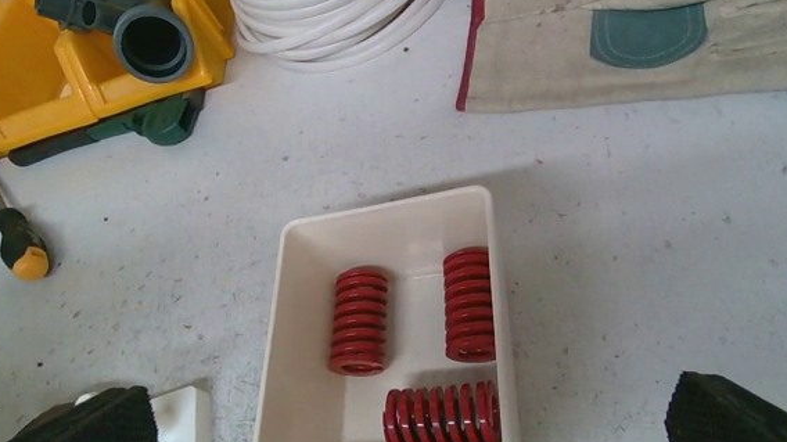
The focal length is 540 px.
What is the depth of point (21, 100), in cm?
52.5
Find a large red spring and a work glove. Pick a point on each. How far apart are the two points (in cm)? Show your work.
Large red spring: pixel (362, 287), depth: about 29.6 cm
Work glove: pixel (735, 10), depth: about 32.1 cm
Gap in the image plane: about 27.6 cm
Depth gap = 32.1 - 29.6 = 2.5 cm
Straight-line distance = sqrt(gap in the image plane^2 + depth gap^2) = sqrt(27.6^2 + 2.5^2) = 27.7 cm
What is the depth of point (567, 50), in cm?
35.0
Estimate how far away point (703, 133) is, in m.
0.30
